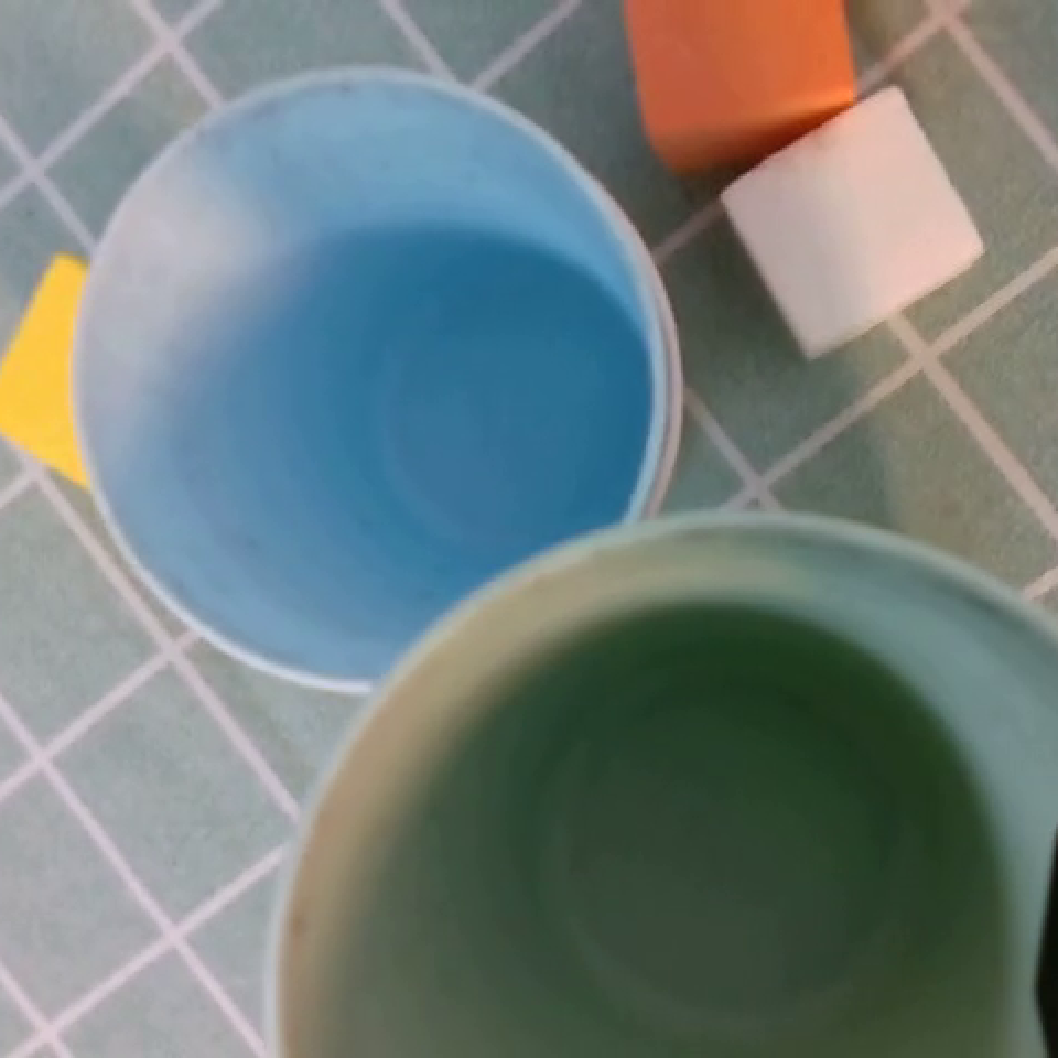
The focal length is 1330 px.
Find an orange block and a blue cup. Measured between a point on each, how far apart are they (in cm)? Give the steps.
Orange block: pixel (737, 76), depth ≈ 22.6 cm
Blue cup: pixel (375, 347), depth ≈ 24.6 cm
Difference in the image plane ≈ 7.8 cm
Depth difference = 24.6 − 22.6 = 2.0 cm
Distance = √(difference in the image plane² + depth difference²) = √(7.8² + 2.0²) = 8.1 cm
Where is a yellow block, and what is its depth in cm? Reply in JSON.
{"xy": [27, 406], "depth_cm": 24.5}
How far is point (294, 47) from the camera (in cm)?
27.1
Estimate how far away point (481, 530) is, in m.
0.26
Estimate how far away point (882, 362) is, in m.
0.26
